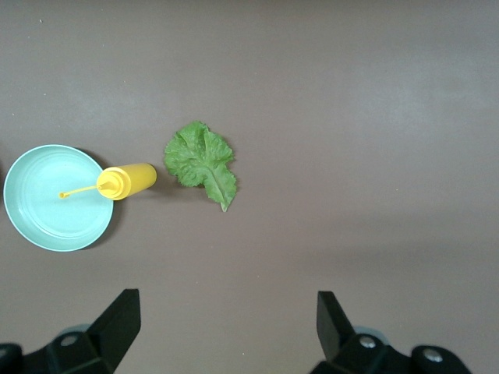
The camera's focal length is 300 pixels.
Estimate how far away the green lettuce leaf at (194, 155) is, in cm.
54.7
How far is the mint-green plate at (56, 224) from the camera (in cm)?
53.9
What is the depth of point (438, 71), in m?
0.541
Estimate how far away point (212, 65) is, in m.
0.539
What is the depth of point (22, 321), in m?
0.602
